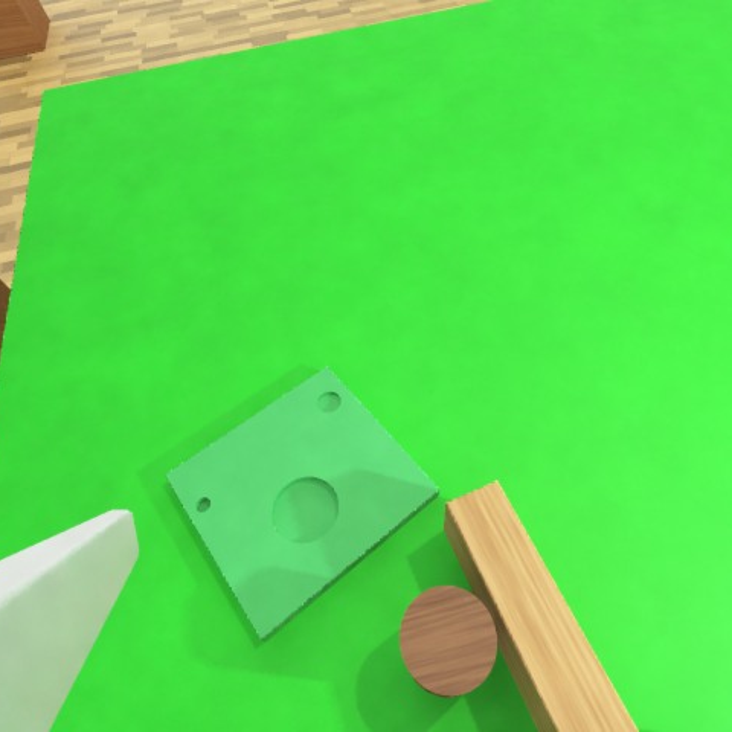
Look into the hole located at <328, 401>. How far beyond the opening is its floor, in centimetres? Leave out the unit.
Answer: 0.4
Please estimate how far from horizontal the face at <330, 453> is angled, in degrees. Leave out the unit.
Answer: 0
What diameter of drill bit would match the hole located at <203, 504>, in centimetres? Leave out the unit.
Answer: 1.0
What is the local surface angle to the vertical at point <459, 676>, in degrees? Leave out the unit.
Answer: 90
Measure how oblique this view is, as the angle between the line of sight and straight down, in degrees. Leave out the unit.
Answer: 35
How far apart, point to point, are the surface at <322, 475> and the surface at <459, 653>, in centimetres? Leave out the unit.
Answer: 13.9
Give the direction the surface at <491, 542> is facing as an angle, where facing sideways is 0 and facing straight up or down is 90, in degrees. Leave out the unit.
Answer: 90
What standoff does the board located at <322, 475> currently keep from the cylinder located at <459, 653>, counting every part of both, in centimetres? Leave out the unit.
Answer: 4.4
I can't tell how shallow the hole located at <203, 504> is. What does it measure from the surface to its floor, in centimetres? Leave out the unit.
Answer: 0.6
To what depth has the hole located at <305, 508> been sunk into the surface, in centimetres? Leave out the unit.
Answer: 0.6
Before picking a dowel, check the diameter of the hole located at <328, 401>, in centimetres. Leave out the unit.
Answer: 1.7
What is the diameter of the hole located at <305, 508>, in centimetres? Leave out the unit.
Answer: 4.3
